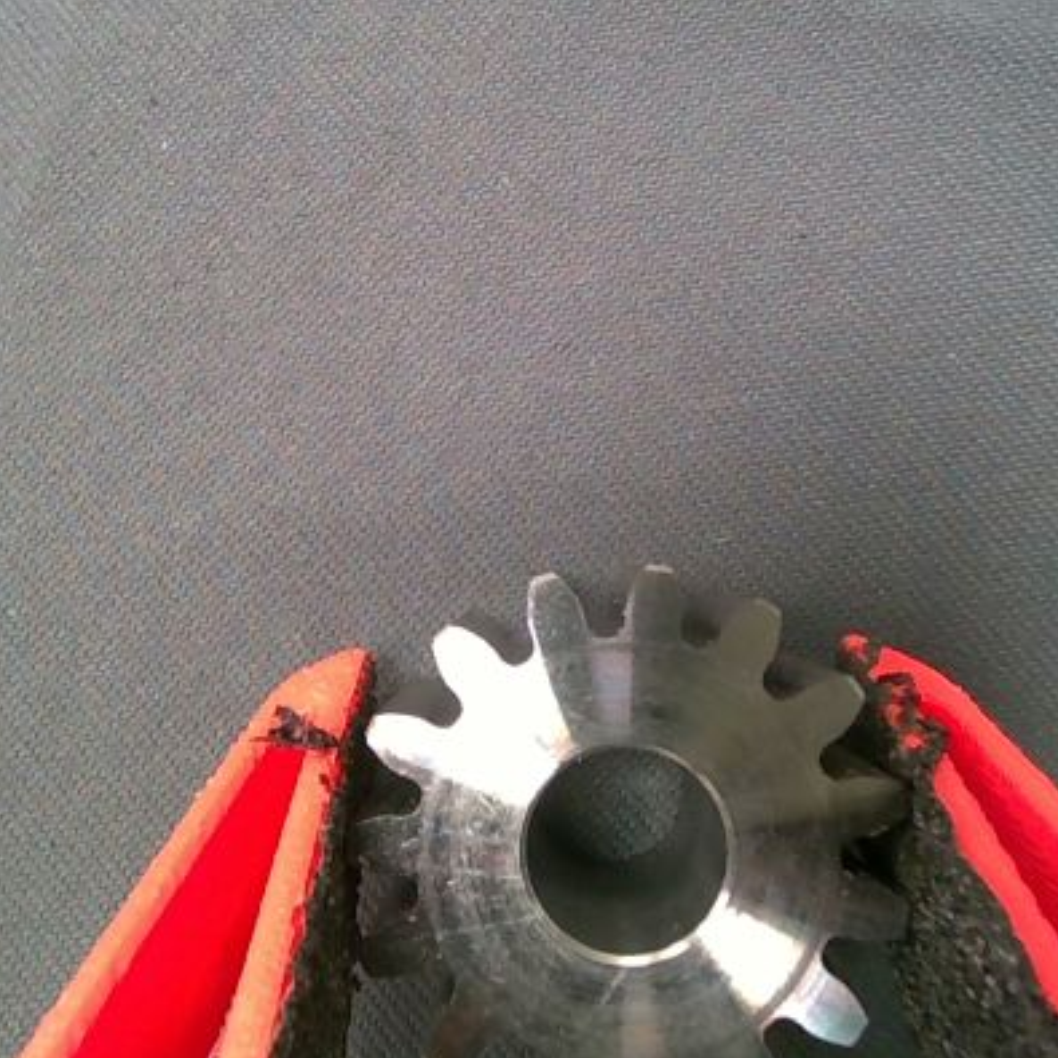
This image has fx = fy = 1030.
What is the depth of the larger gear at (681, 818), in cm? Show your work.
True size ≈ 4.0 cm
Endpoints: (376, 818), (895, 818)
Size in the image = 895 - 376 = 519 px
Distance from the camera = focal length * true size / size in the image = 1030 * 4.0 / 519 = 7.9 cm
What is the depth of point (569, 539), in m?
0.102
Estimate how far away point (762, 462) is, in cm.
10.3
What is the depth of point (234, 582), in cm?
10.1
